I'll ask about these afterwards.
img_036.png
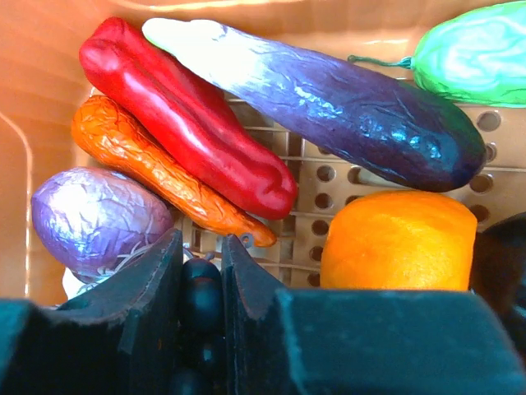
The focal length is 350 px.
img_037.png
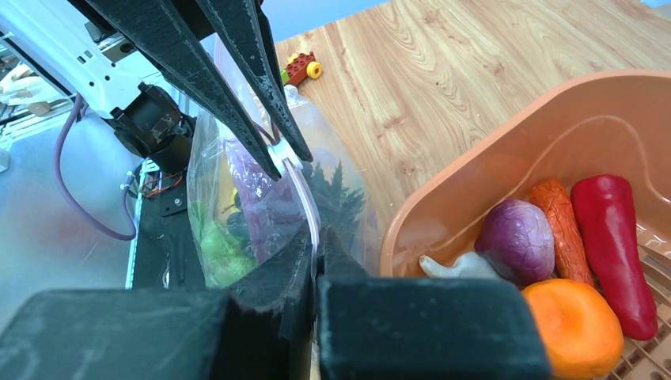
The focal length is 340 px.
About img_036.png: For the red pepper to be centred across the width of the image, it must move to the right.
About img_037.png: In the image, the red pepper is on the right.
